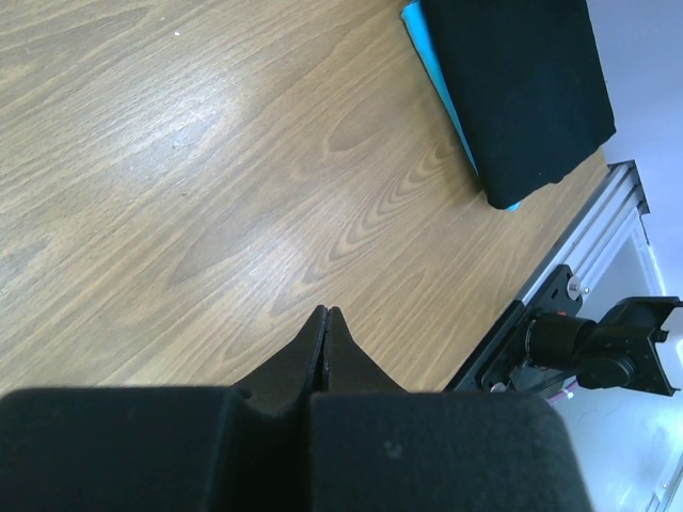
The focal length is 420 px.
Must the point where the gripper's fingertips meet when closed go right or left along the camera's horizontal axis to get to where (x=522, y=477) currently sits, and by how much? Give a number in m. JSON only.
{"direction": "right", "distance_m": 0.019}

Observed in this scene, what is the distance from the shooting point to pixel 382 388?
0.082m

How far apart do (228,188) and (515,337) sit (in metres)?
0.346

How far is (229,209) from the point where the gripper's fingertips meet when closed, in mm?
170

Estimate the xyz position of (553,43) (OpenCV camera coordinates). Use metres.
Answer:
(0.209, -0.218, 0.413)

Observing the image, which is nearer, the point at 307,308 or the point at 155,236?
the point at 155,236

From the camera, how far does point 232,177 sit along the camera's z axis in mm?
292

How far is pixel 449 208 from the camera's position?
1.340 feet

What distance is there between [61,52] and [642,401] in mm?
845

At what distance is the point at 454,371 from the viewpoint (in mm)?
425

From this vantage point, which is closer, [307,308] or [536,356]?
[307,308]

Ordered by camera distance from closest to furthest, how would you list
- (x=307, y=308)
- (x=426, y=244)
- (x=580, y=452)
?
(x=307, y=308) → (x=426, y=244) → (x=580, y=452)

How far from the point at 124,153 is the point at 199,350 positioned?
136 mm

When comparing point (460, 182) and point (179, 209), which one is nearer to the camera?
point (179, 209)

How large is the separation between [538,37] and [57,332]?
46.6cm

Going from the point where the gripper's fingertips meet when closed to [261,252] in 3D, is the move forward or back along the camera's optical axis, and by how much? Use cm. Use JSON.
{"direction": "forward", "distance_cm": 15.8}

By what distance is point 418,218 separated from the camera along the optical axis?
38.7 cm

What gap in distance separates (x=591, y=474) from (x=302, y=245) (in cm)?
56.3

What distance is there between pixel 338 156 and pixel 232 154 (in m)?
0.088

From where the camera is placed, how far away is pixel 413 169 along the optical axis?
38.1 cm

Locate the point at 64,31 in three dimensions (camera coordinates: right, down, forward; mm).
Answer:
(-160, -131, 236)

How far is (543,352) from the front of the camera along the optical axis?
444mm

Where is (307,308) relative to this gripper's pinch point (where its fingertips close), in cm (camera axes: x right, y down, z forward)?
(-2.2, 1.9, 18.1)

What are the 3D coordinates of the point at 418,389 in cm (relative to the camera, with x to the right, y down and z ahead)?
(7.1, 12.4, 40.0)

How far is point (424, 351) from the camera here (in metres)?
0.401

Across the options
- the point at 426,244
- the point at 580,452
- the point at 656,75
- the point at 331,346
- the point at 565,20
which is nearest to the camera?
the point at 331,346

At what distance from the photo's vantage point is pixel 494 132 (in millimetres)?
370
